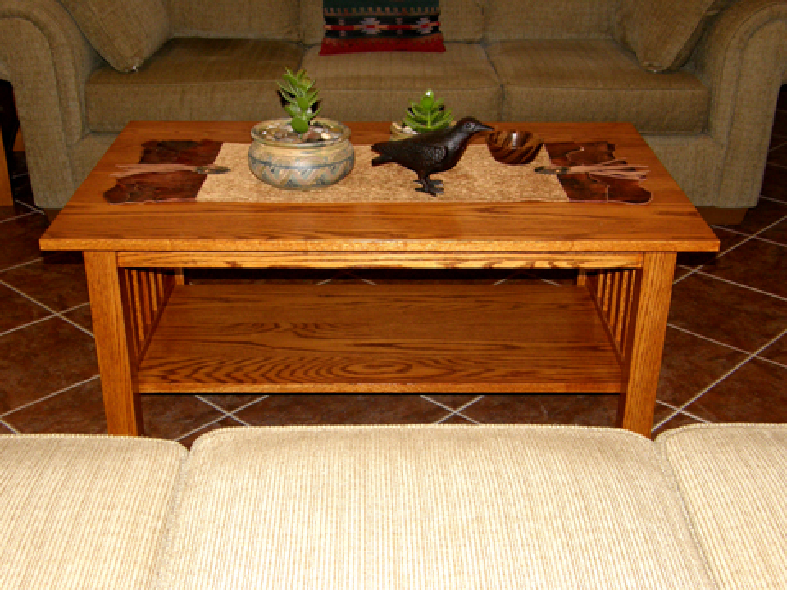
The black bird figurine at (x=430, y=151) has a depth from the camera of 244cm.
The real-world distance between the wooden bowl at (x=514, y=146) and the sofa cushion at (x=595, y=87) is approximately 77cm.
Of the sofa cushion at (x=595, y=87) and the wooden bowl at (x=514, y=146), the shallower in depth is the wooden bowl.
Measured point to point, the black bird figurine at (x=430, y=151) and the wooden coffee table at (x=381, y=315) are 40cm apart.
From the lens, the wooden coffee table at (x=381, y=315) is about 268cm away.
